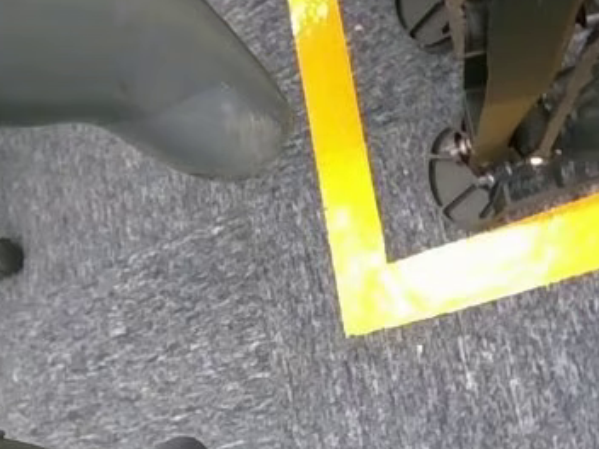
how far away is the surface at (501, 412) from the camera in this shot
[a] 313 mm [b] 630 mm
[b]
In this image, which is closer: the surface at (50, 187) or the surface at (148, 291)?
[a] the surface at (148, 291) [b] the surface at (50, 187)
[a]
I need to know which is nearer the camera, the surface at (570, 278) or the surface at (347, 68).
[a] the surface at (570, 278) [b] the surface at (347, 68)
[a]
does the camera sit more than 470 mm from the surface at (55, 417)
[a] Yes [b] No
[a]
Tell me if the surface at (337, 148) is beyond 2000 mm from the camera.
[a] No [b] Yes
[a]
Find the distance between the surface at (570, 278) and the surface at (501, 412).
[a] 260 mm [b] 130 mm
[b]
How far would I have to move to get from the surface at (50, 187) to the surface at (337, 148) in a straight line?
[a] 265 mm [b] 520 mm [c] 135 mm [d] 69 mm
[b]
